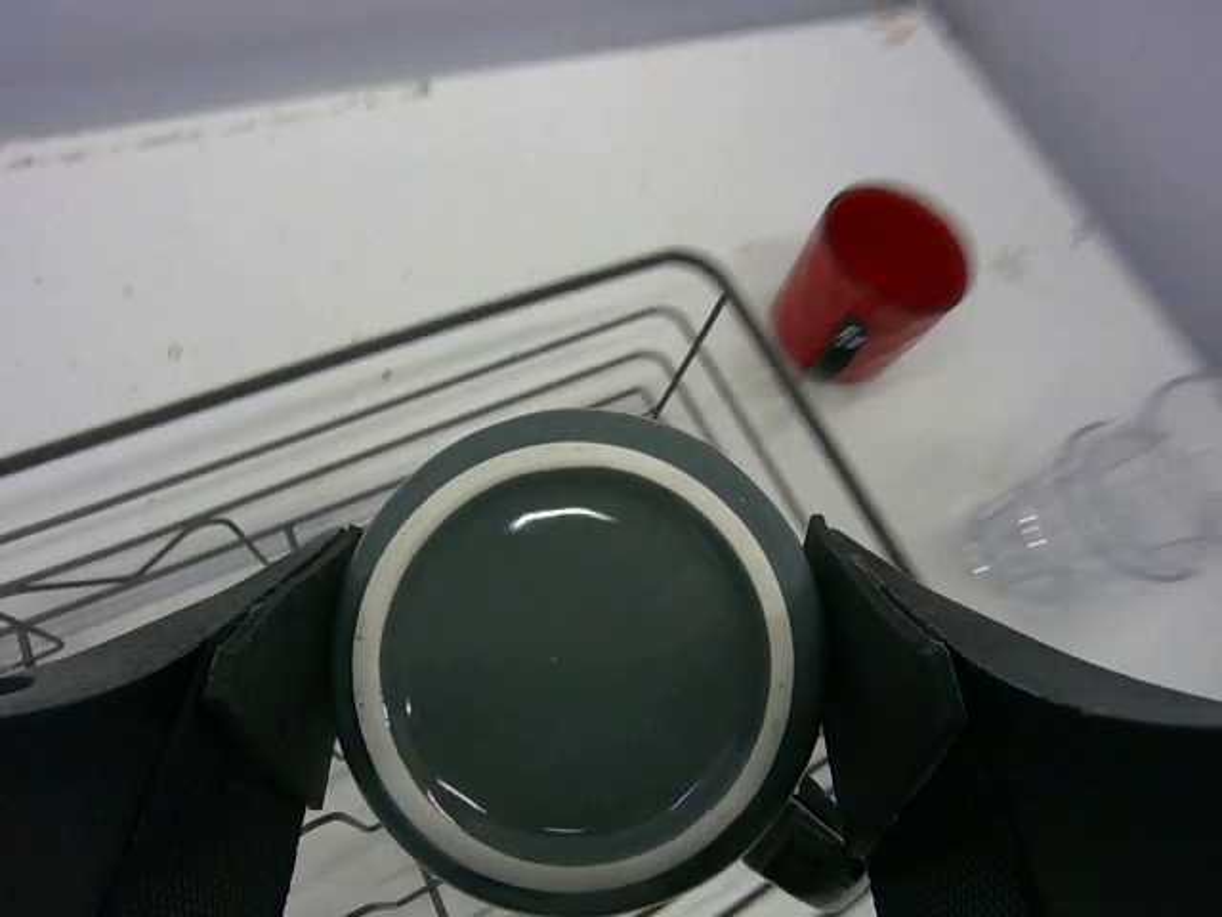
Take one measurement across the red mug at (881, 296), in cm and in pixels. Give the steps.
Real size ≈ 8.0 cm
Edge pixels: (804, 248), (930, 327)
Size in pixels = √((930 - 804)² + (327 - 248)²) = 149 px
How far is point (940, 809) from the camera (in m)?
0.090
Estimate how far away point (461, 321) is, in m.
0.313
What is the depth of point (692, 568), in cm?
11.7
